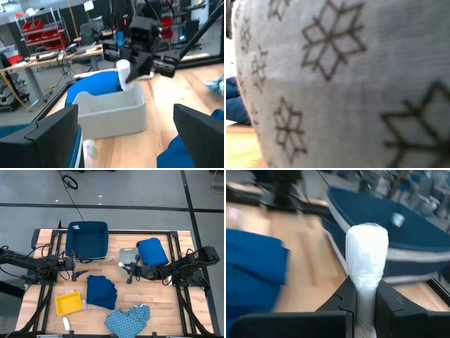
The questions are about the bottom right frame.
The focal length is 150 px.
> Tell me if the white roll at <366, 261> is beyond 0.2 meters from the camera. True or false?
False.
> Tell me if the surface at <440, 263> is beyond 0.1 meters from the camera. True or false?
True.
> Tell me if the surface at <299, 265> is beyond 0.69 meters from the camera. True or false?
False.
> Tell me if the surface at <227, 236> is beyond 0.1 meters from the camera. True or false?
True.
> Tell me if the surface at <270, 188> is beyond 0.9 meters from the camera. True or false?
False.
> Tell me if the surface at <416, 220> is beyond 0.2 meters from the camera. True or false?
True.
